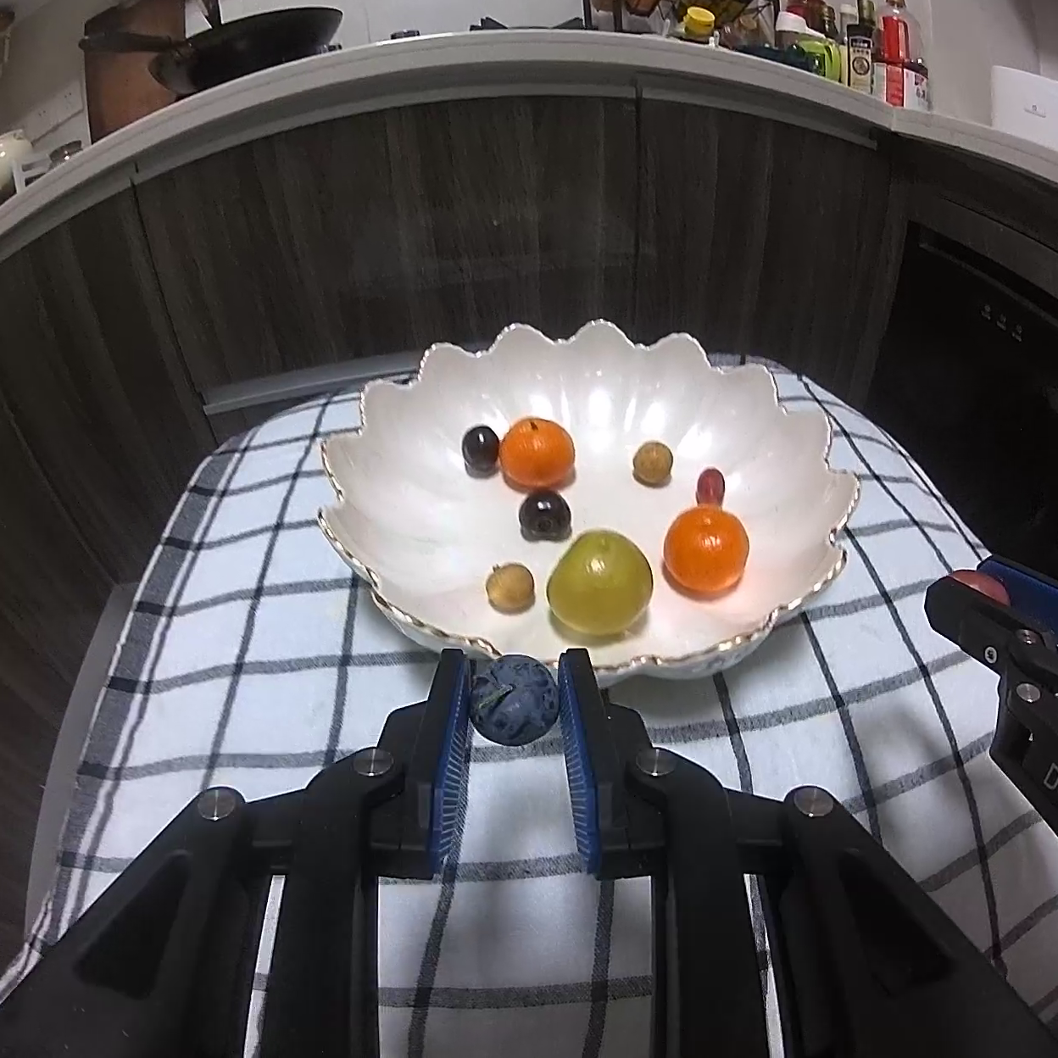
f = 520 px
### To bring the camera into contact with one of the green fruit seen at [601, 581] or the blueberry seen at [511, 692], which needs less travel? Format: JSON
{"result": "the blueberry"}

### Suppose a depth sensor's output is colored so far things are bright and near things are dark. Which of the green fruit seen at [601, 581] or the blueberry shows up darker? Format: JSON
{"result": "the blueberry"}

